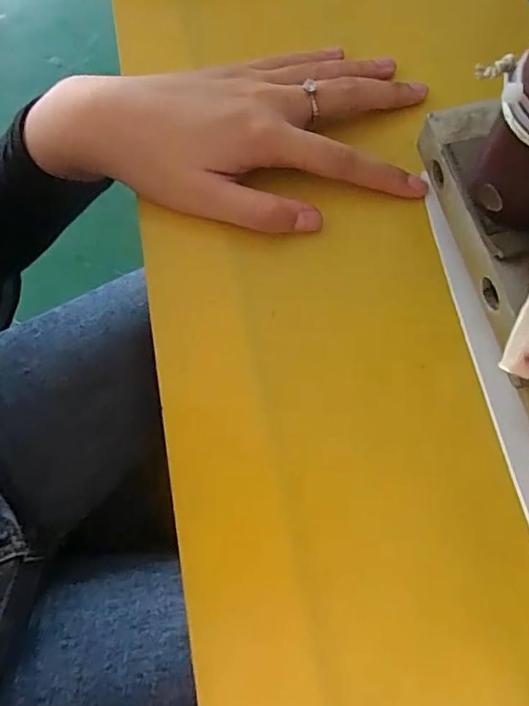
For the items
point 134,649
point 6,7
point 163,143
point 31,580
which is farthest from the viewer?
point 6,7

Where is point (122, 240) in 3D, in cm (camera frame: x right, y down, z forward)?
(-13.6, -11.4, 48.2)

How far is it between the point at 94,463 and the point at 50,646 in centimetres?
12.5

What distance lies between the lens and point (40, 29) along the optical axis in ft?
4.530

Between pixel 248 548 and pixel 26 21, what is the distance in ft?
5.704

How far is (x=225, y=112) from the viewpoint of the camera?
0.705 feet

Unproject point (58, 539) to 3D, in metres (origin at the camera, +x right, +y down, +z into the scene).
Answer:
(-0.166, 0.144, 0.463)

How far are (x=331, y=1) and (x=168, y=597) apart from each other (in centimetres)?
46.2

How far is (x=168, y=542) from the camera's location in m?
0.470

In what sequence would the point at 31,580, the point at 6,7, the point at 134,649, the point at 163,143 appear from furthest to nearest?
the point at 6,7
the point at 31,580
the point at 134,649
the point at 163,143

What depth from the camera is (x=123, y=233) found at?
0.473 metres

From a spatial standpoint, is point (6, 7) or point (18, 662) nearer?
point (18, 662)

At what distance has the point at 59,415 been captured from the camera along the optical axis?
1.522 feet

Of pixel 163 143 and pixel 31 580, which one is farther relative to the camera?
pixel 31 580

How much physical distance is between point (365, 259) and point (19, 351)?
36.1cm

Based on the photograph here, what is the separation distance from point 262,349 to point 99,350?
0.266m

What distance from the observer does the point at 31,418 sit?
459 millimetres

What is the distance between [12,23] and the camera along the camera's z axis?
54.45 inches

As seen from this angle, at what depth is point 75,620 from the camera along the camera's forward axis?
422mm

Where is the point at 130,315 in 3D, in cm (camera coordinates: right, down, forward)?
(-12.2, -4.1, 47.2)

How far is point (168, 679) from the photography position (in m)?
0.383
